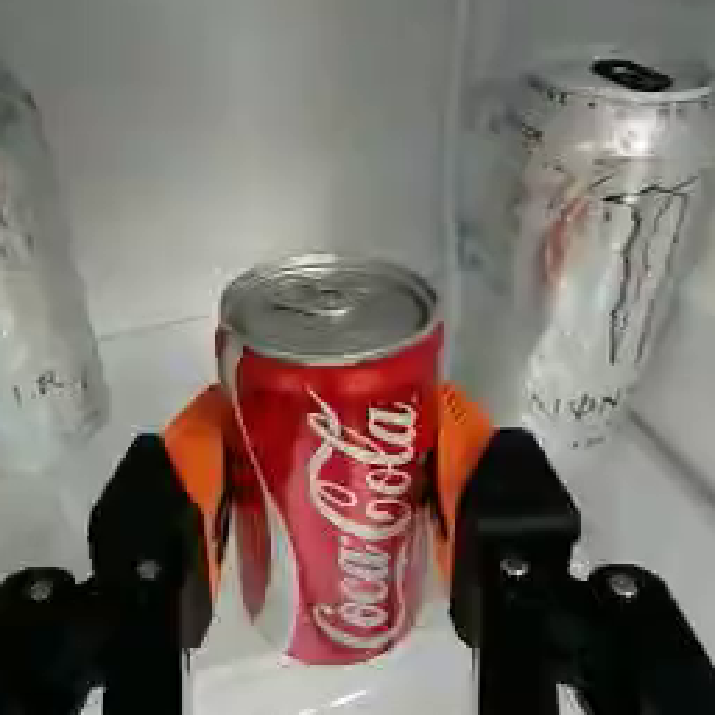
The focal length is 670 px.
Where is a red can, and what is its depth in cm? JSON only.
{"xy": [328, 336], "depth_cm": 15.5}
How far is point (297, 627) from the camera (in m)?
0.177
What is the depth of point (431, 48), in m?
0.340
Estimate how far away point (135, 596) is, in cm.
12.0
